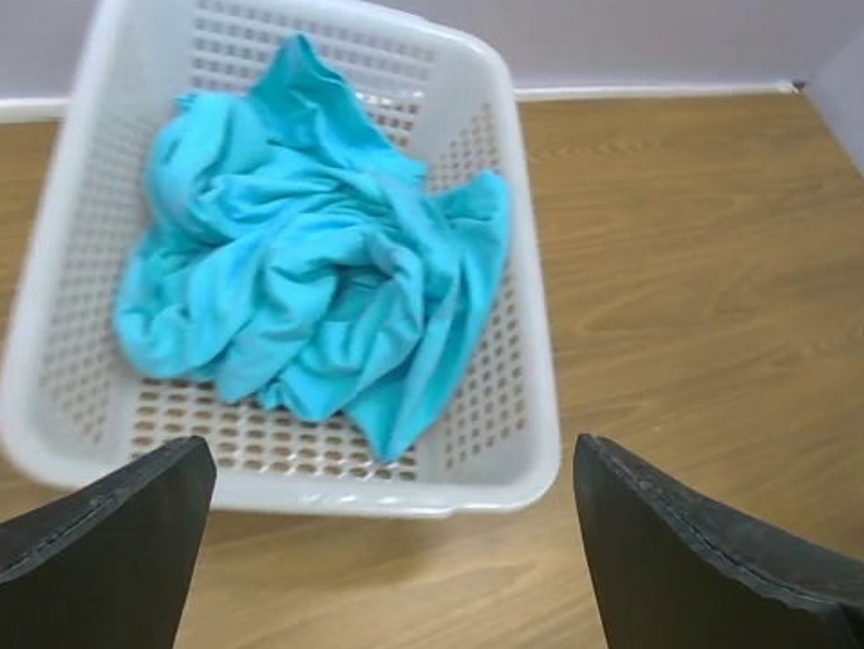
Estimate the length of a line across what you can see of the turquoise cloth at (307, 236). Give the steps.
Physical span ≈ 22.8 cm
Opposite edges: (145, 177), (492, 304)
Span in pixels = √((492 − 145)² + (304 − 177)²) = 370 px
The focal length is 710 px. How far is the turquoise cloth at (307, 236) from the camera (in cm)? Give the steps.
Depth = focal length × physical span / span in pixels = 710 × 22.8 / 370 = 43.8 cm
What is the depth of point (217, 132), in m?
0.46
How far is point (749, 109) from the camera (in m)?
0.76
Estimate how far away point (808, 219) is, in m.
0.70
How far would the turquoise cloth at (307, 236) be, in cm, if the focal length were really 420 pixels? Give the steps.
Depth = focal length × physical span / span in pixels = 420 × 22.8 / 370 = 25.9 cm
